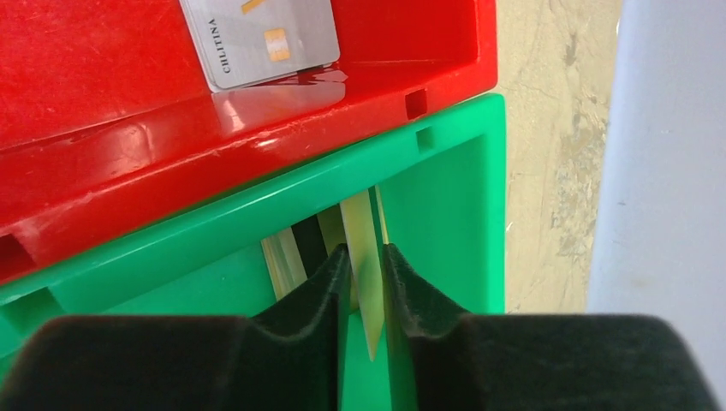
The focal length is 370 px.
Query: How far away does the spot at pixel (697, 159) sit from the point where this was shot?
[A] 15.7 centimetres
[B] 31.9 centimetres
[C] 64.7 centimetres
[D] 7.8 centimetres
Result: [B]
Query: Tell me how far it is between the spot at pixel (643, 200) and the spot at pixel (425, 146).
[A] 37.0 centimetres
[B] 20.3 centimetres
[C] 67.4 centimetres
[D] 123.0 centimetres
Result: [A]
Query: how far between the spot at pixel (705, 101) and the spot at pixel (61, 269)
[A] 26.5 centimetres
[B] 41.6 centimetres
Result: [B]
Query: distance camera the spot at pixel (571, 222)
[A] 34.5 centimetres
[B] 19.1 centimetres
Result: [A]
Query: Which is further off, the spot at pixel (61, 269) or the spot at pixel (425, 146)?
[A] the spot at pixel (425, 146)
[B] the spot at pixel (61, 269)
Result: [A]
